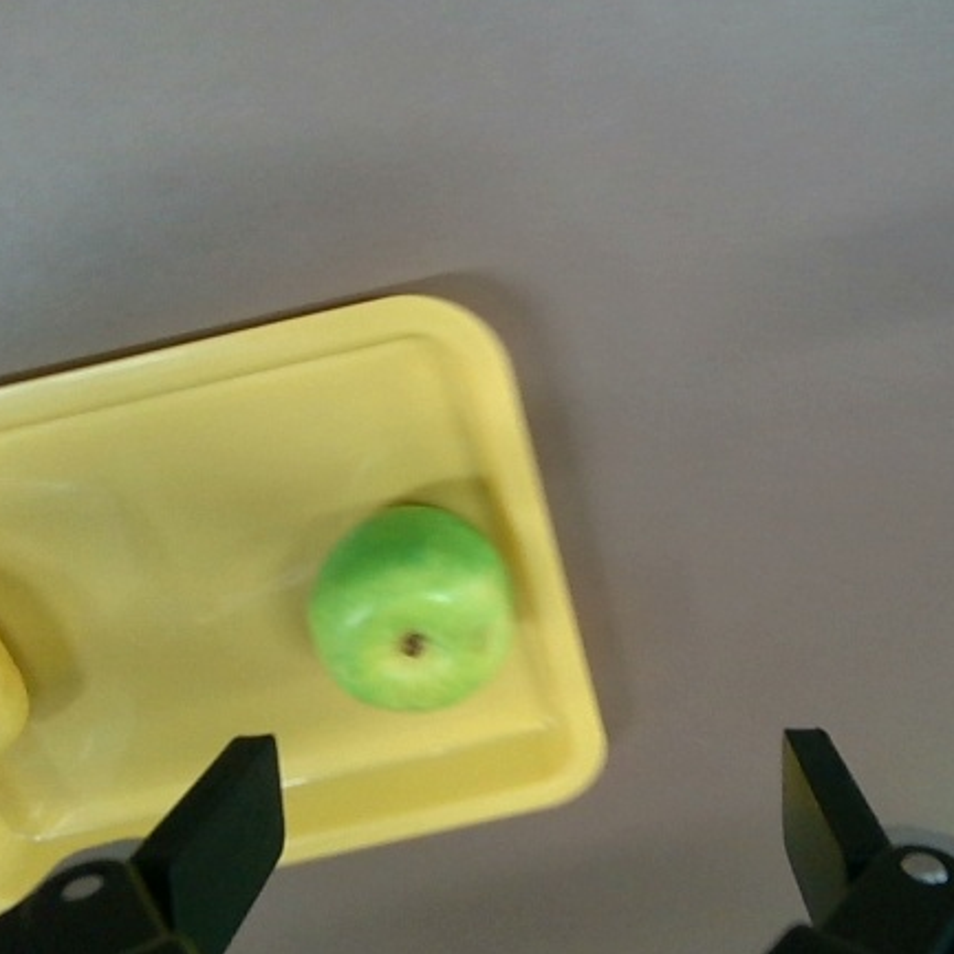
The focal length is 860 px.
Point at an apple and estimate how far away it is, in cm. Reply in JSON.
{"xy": [410, 604], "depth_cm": 32.2}
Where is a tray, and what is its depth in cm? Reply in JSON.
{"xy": [135, 516], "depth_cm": 36.6}
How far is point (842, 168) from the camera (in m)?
0.34
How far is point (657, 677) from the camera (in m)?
0.43
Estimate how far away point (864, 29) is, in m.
0.31
